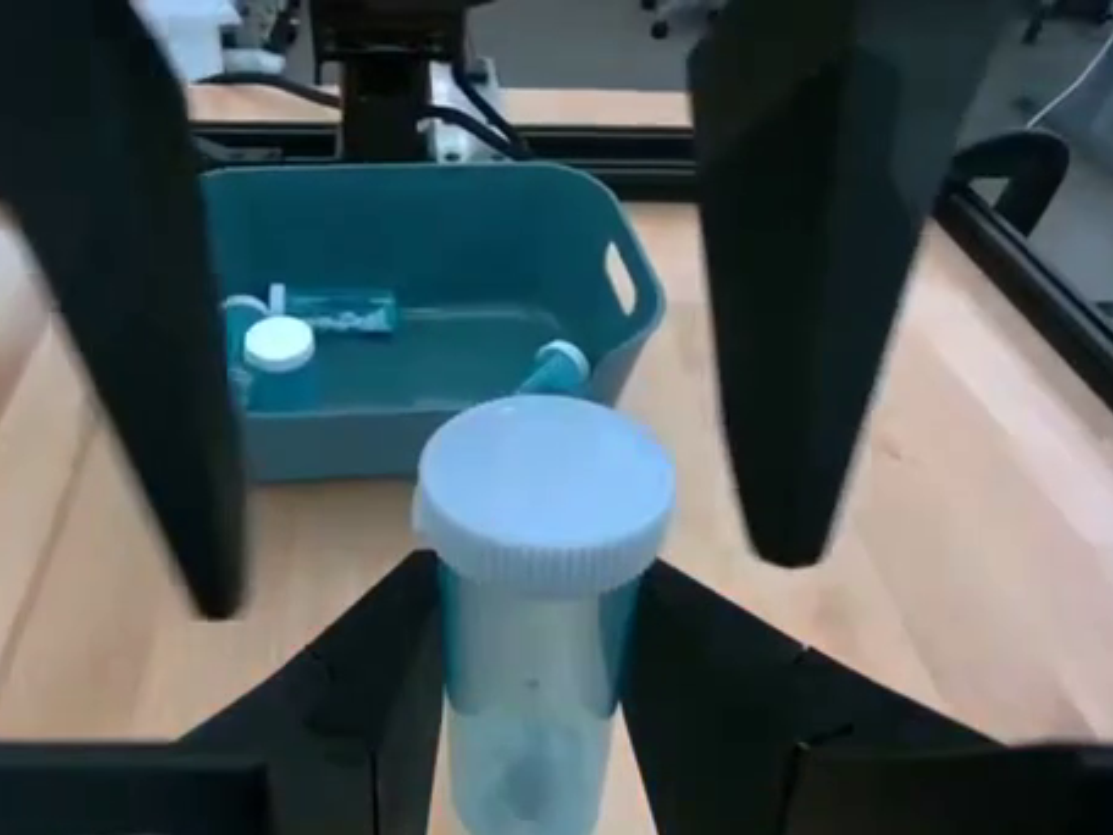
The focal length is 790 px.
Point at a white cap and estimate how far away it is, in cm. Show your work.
Position in the image: (281, 340)
Endpoints: (245, 344), (313, 344)
Size in pixels = 313 − 245 = 68 px
Actual size ≈ 2.7 cm
Distance from the camera = focal length × actual size ÷ size in pixels = 790 × 2.7 ÷ 68 = 31.4 cm
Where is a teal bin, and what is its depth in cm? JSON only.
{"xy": [499, 245], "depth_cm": 40.3}
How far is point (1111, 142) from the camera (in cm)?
254.5
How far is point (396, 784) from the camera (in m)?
0.067
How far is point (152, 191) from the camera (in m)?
0.075
